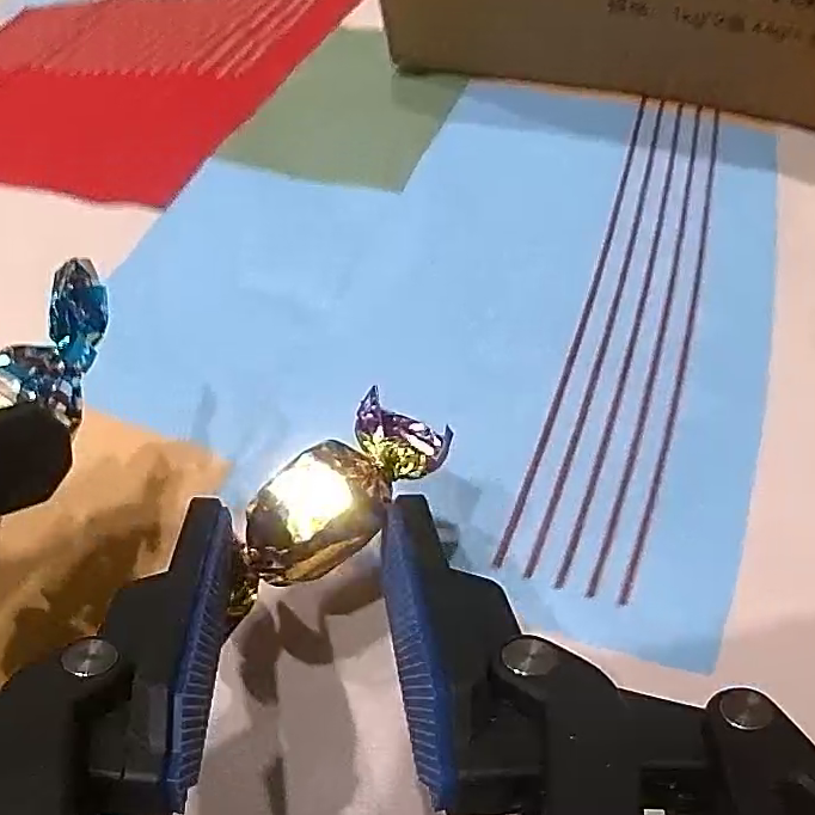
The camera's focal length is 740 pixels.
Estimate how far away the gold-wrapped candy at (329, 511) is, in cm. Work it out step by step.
Actual span: about 1.9 cm
Edge pixels: (287, 463), (360, 546)
Span in pixels = sqrt((360 - 287)^2 + (546 - 463)^2) = 111 px
Distance = focal length * actual span / span in pixels = 740 * 1.9 / 111 = 12.7 cm
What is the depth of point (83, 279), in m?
0.132
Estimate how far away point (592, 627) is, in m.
0.123
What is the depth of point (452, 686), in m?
0.077
